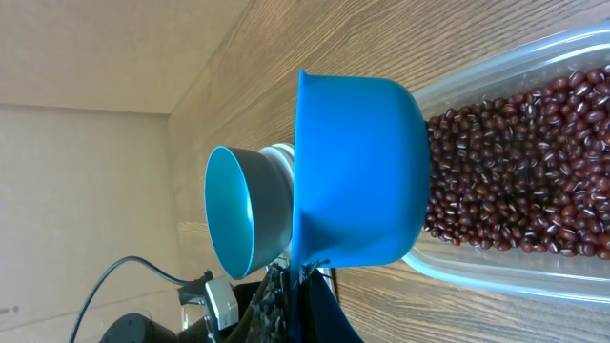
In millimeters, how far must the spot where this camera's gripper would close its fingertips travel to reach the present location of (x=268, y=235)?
244

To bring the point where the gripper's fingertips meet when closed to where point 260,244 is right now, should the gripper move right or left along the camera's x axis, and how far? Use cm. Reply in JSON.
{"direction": "left", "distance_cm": 4.4}

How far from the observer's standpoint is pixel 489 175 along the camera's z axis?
18.8 centimetres

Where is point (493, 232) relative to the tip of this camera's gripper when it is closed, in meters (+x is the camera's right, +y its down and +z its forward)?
(0.118, 0.004, 0.095)

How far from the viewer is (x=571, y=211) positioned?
6.36 inches

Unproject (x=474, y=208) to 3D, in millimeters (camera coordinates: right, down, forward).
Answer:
(109, 24, 195)

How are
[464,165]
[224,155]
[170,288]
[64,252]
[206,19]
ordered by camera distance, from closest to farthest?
[464,165] → [224,155] → [206,19] → [64,252] → [170,288]

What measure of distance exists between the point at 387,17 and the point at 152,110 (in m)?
0.872

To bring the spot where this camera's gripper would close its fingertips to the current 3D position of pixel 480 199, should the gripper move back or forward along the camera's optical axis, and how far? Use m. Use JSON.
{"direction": "forward", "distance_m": 0.097}

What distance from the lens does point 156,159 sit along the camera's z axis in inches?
41.09

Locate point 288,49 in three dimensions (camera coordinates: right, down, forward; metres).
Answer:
(-0.020, -0.168, 0.428)

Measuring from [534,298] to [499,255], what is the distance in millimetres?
38

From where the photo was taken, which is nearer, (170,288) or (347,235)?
(347,235)

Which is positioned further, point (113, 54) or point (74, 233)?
point (74, 233)

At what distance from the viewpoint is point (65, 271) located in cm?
88.2

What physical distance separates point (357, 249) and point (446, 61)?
0.211 metres

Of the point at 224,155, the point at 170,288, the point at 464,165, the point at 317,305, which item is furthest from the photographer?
the point at 170,288

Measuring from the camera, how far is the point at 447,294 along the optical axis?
257 mm

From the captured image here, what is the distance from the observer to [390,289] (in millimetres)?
309

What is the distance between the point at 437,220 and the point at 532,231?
2.09 inches

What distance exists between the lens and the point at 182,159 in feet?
3.127

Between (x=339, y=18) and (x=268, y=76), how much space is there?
16.9 cm

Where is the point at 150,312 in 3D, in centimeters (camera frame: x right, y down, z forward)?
(-50.5, 47.4, 101.7)

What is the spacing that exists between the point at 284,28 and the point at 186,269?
0.859 metres

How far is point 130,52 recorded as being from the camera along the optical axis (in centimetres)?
62.9

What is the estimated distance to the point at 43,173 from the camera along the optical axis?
2.793ft

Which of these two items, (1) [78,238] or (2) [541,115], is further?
(1) [78,238]
